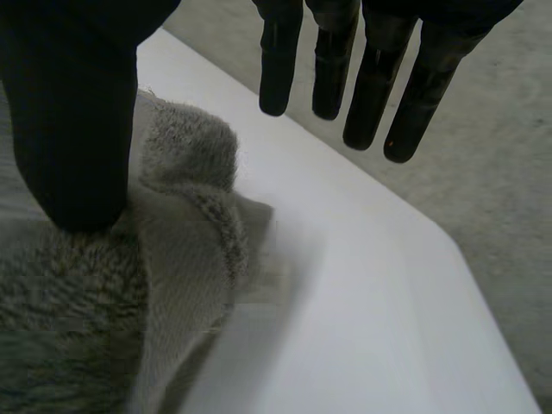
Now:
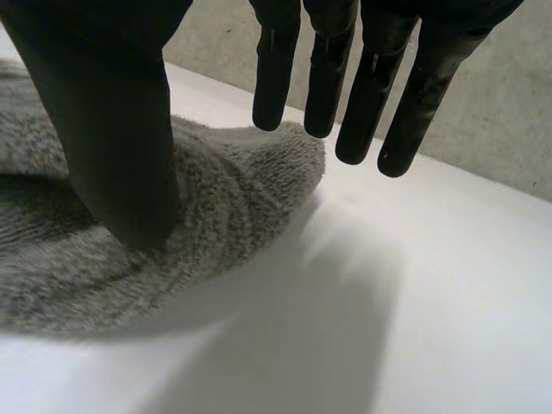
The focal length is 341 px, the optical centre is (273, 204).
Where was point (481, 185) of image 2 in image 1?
[294, 130]
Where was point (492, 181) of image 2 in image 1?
[307, 131]
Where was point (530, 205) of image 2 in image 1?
[328, 157]
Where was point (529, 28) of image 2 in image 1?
out of view
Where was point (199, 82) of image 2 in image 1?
out of view
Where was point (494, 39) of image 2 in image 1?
out of view
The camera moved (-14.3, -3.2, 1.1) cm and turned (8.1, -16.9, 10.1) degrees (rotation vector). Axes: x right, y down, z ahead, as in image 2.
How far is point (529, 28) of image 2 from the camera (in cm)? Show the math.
Match in image 1: out of view, so can't triangulate
Depth by eye ≈ 47.4 cm
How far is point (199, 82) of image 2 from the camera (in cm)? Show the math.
Match in image 1: out of view, so can't triangulate
Depth by eye ≈ 67.8 cm
